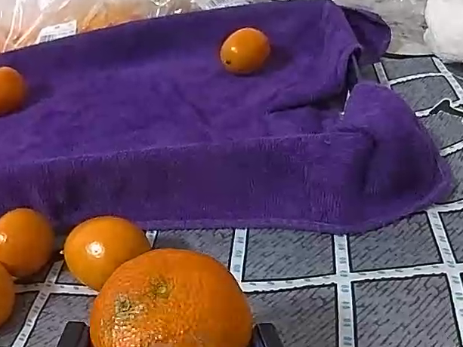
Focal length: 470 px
grip width for the small oval orange fruit seen at [246, 49] - 33 mm.
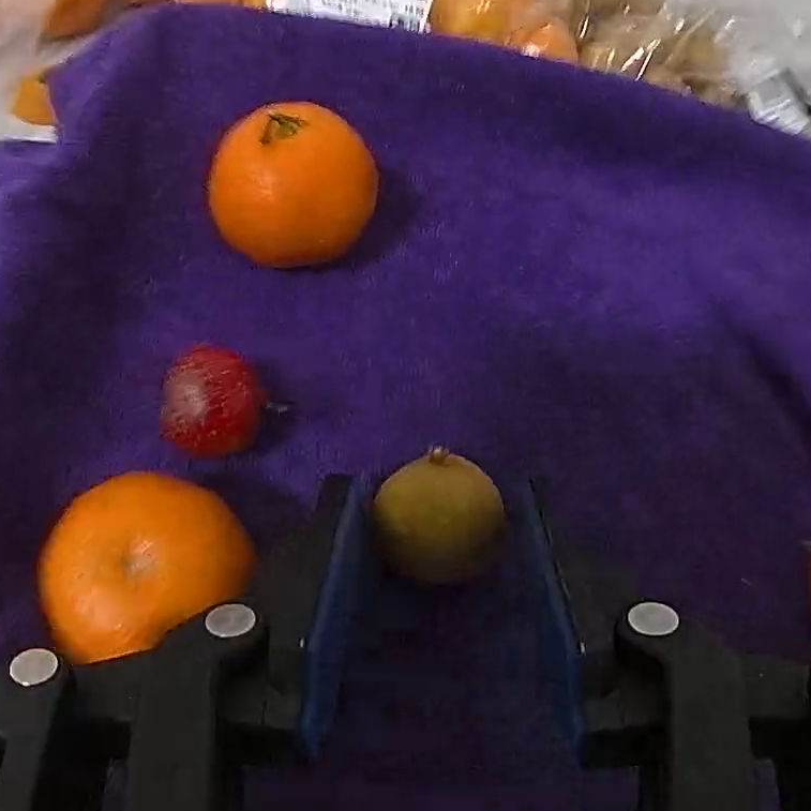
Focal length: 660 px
grip width for the brownish-green fruit seen at [435, 510] - 25 mm.
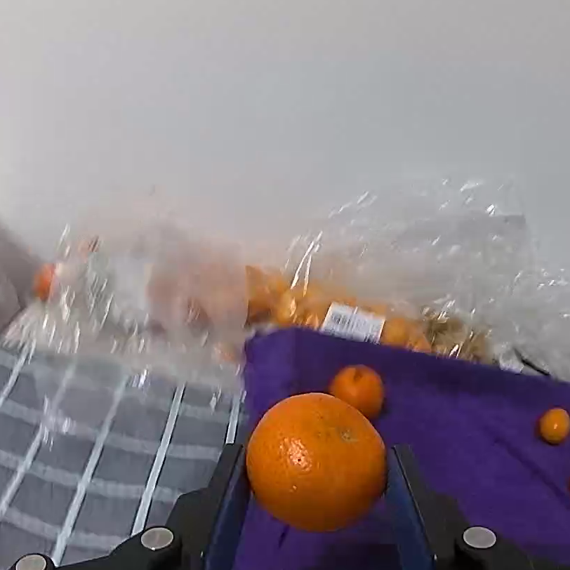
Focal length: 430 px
grip width for the large orange seen at [314, 453] - 37 mm.
